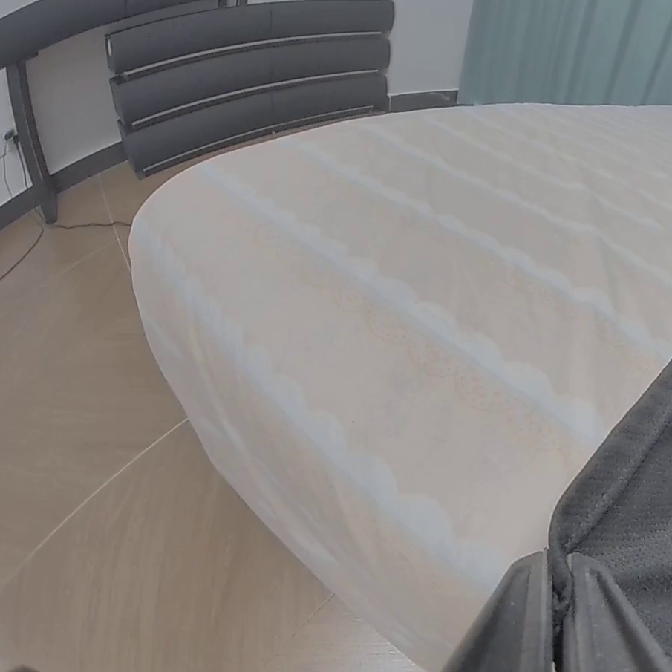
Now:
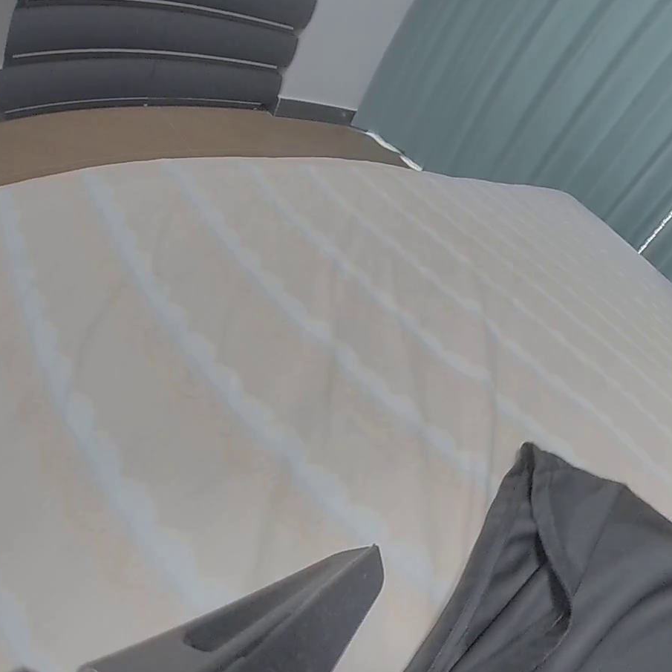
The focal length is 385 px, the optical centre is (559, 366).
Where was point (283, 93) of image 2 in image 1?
[391, 91]
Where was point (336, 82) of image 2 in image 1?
[433, 70]
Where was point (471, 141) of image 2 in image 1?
[575, 87]
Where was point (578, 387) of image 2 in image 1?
out of view
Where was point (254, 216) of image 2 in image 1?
[487, 134]
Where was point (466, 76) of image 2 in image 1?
[552, 29]
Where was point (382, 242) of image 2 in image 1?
[579, 144]
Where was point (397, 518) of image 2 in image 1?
out of view
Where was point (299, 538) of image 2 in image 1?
[623, 276]
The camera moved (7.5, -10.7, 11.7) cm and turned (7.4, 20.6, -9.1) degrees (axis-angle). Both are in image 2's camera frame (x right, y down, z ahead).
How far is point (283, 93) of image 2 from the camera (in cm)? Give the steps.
Same point in image 1: (391, 91)
Lens distortion: too large to triangulate
Estimated depth ≈ 128.2 cm
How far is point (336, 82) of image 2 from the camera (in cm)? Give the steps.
Same point in image 1: (433, 70)
Lens distortion: too large to triangulate
Estimated depth ≈ 144.9 cm
